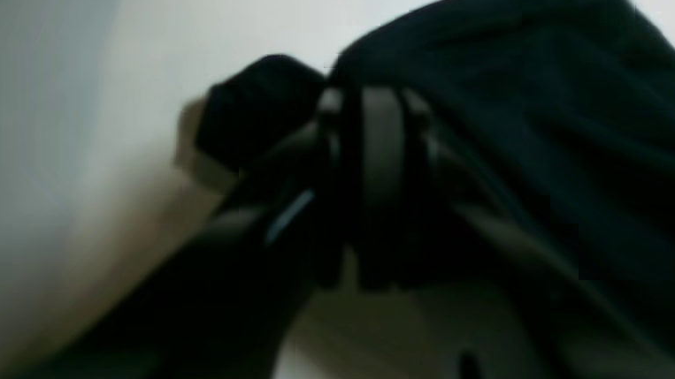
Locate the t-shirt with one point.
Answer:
(627, 136)

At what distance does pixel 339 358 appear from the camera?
174 millimetres

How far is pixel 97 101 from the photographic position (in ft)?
0.559

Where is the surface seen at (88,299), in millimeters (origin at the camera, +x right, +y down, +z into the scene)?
(-79, 35, 160)

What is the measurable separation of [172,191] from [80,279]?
3.9 centimetres

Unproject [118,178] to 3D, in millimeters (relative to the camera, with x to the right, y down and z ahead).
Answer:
(-75, -4, 169)

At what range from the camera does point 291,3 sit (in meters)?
0.193

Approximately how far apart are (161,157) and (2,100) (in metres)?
0.054

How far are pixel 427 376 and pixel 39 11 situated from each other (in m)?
0.191

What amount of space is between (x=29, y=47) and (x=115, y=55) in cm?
2.7

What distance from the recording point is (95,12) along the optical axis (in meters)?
0.175

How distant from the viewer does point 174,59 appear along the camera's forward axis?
17.9 centimetres

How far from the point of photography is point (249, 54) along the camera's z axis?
0.185 meters

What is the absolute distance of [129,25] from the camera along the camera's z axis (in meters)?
0.177

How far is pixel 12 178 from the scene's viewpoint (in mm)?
162
